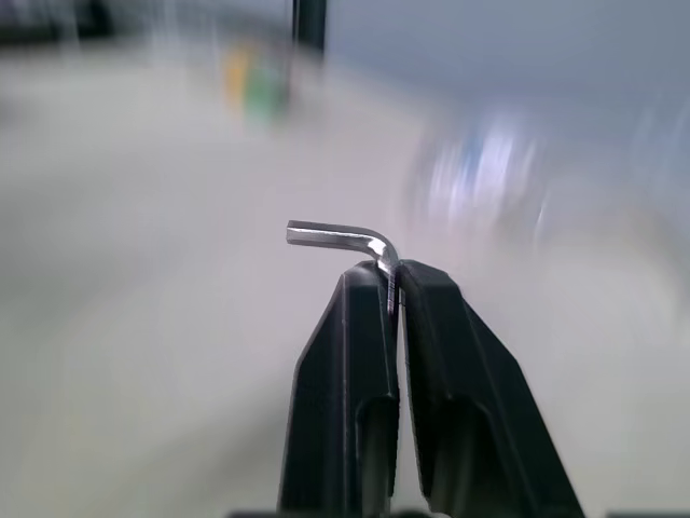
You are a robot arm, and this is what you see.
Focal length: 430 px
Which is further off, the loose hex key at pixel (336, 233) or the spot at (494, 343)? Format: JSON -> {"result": "loose hex key at pixel (336, 233)"}
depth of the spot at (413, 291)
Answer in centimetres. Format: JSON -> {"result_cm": 7.8}
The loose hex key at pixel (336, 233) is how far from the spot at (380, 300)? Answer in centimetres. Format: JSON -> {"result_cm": 3.1}
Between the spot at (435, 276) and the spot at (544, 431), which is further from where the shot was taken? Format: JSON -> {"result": "spot at (435, 276)"}
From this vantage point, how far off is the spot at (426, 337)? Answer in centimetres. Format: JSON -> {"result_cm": 6.8}
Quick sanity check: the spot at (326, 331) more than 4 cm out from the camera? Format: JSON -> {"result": true}
